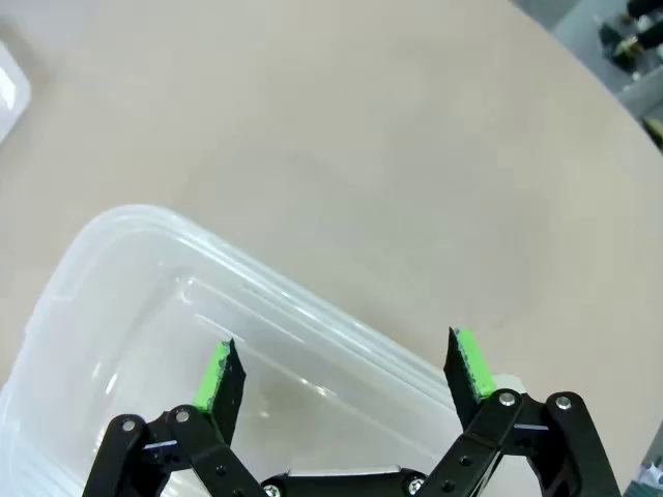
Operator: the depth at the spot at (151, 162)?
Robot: Looks like 24.3 cm.
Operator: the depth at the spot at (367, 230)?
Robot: Looks like 25.9 cm.
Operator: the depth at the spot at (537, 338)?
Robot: Looks like 27.0 cm.
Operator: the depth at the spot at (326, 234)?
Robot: Looks like 25.5 cm.
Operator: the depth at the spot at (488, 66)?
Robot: Looks like 29.1 cm.
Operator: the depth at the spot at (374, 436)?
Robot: Looks like 24.4 cm.
